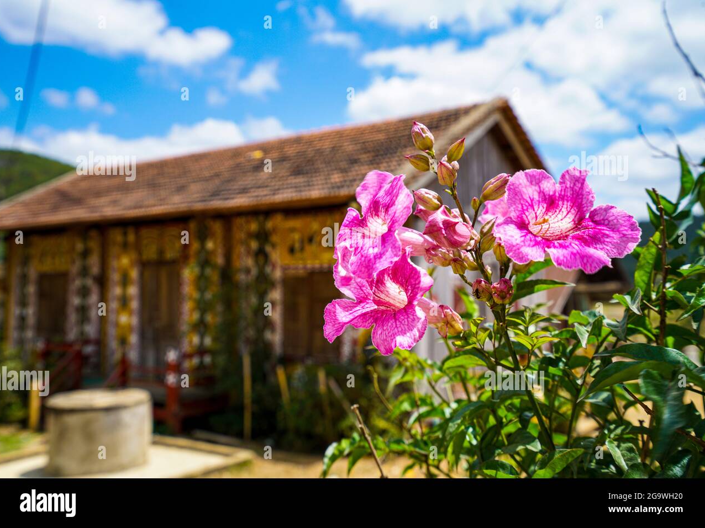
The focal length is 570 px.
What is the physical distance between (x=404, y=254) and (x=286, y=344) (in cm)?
922

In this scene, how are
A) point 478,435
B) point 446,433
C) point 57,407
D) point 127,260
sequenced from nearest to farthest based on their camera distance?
point 446,433
point 478,435
point 57,407
point 127,260

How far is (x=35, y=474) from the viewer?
22.3 feet

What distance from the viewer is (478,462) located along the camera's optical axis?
3.54ft

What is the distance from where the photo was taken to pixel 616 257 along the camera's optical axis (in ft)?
2.69

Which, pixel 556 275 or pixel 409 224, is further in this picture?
pixel 409 224

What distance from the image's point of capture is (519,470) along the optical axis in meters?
1.22

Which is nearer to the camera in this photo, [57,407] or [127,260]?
[57,407]

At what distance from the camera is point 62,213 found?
12.2 meters

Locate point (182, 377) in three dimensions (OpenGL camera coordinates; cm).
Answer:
(-299, -199, -990)

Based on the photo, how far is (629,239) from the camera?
0.81 meters

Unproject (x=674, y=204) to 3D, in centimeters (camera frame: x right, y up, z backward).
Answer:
(70, 13, -123)

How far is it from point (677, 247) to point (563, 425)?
5.43 metres

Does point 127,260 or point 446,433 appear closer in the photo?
point 446,433

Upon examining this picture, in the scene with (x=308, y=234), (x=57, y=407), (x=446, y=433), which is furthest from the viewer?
(x=308, y=234)

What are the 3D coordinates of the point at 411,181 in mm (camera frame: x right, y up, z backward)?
(869, 1216, -8353)

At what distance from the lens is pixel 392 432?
717 centimetres

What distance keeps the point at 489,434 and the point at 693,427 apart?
0.36 meters

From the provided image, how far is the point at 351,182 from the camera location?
8.37 metres

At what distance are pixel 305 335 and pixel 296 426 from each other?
1644mm

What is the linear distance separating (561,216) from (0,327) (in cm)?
1744

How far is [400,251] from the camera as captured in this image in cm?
76

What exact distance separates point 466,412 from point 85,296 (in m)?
12.9
